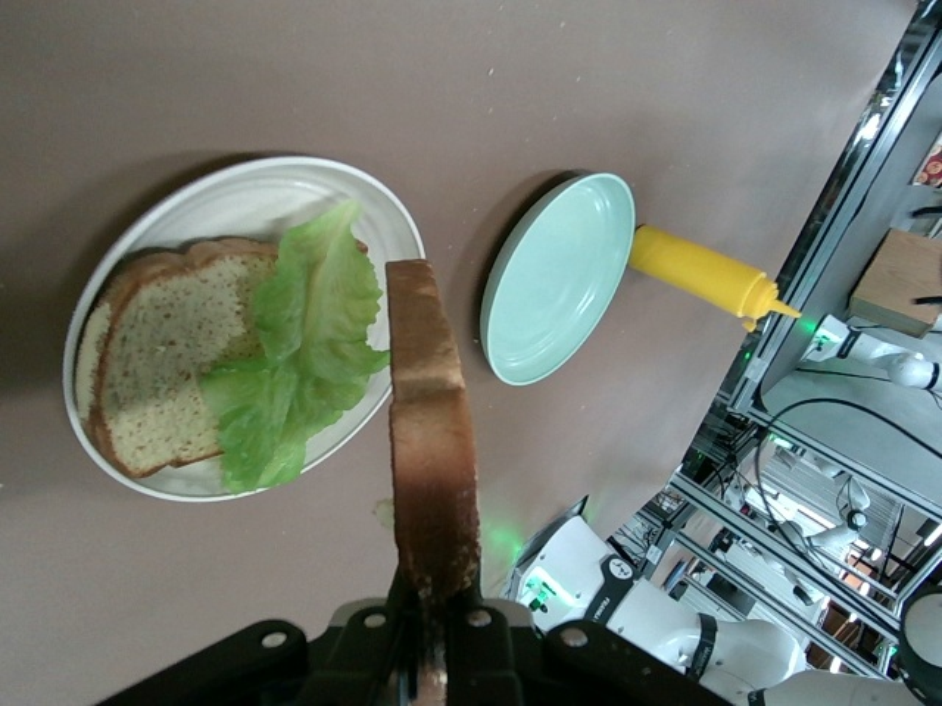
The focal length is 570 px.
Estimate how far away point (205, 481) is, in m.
0.318
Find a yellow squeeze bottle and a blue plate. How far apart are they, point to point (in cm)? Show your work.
Yellow squeeze bottle: at (738, 287), depth ≈ 53.3 cm
Blue plate: at (561, 264), depth ≈ 51.5 cm
Gap in the image plane ≈ 17.0 cm
Depth gap = 53.3 - 51.5 = 1.8 cm
Distance = sqrt(gap in the image plane^2 + depth gap^2) = sqrt(17.0^2 + 1.8^2) = 17.1 cm
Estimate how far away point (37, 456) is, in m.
0.263
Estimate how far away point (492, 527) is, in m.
0.733
